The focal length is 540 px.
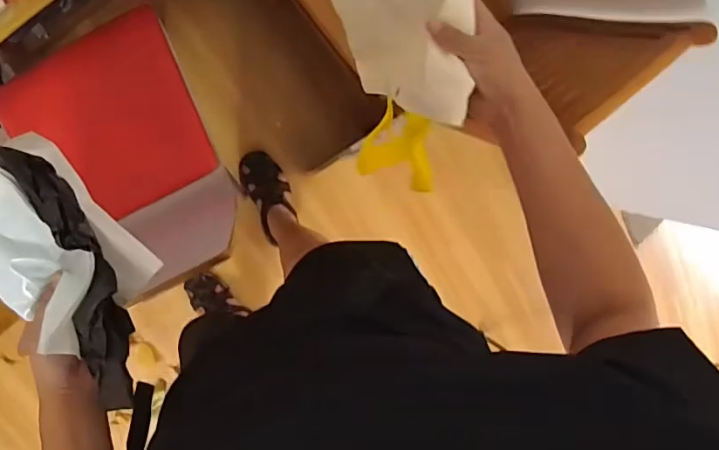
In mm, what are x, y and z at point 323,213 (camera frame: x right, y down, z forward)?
(-97, -31, 1472)

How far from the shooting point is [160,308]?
144.3 cm

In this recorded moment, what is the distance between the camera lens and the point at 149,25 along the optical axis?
0.973m

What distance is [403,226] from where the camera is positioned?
5.113 feet

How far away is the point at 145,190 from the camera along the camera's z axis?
0.929 m

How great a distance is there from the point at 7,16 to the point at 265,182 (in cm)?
84.9

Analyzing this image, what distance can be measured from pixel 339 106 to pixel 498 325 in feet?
2.746

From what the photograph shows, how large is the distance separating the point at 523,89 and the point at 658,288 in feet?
5.797

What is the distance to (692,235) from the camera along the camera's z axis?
183.6 cm

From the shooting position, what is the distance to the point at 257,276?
142.1cm

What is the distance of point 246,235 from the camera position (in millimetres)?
1404

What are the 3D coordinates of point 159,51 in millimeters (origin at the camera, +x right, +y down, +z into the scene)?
(-381, -345, 966)

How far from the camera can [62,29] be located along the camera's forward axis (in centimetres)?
119.5

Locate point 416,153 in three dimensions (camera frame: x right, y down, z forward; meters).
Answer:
(0.065, -0.080, 0.602)

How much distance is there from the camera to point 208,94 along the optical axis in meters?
1.422
